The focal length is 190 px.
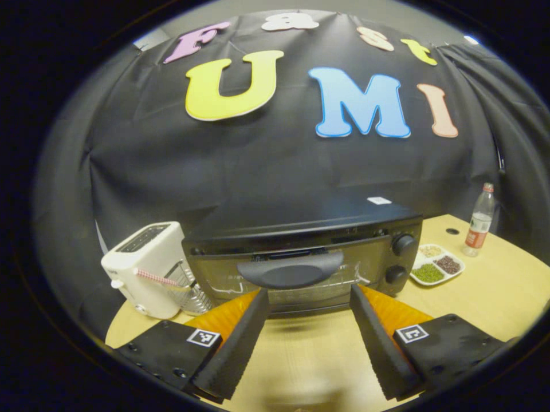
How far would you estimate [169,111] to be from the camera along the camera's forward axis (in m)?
0.478

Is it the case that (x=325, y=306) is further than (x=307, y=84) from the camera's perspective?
No

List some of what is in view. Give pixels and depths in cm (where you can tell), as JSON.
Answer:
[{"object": "white toaster", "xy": [146, 269]}, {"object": "water bottle", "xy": [479, 220]}, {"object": "wire rack", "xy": [189, 289]}, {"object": "white sticker", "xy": [378, 201], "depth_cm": 29.2}]

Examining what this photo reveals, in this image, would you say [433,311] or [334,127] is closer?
[433,311]

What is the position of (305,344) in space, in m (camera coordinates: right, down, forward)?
(0.037, 0.256, 0.215)

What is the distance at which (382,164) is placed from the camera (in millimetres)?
527

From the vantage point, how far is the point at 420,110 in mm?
463

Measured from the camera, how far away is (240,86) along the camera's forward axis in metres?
0.474

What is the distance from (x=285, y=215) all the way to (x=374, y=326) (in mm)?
224

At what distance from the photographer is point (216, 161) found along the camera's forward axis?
52.9cm

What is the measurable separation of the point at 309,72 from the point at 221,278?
690 millimetres

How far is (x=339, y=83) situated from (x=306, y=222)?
0.575 meters

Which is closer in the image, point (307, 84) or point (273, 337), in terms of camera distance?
point (273, 337)

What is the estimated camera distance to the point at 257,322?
0.106 meters

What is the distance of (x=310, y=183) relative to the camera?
0.554 m

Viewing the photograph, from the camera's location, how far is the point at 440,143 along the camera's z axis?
483 millimetres

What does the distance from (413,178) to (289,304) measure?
2.086 feet

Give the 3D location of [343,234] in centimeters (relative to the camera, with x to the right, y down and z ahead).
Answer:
(8.5, 4.1, 21.4)
